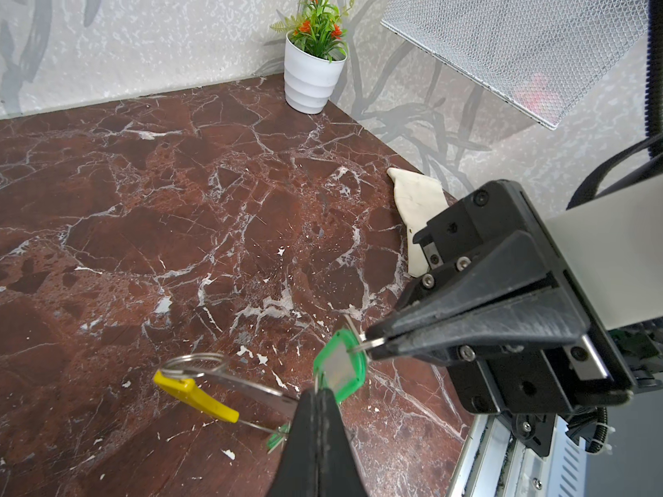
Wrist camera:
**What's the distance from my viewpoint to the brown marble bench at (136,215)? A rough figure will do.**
Looks like 14 inches.

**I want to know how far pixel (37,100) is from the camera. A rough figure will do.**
It's roughly 16 inches from the lens.

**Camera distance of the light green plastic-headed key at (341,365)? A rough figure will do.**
About 4 inches from the camera.

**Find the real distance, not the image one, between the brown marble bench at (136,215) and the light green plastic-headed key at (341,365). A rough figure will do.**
Looks like 14 inches.

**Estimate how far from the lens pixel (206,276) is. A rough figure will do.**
It's roughly 13 inches from the lens.

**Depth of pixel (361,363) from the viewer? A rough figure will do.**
Depth: 4 inches.

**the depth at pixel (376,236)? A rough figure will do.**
Around 19 inches.

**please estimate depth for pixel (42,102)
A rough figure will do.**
That's 17 inches.

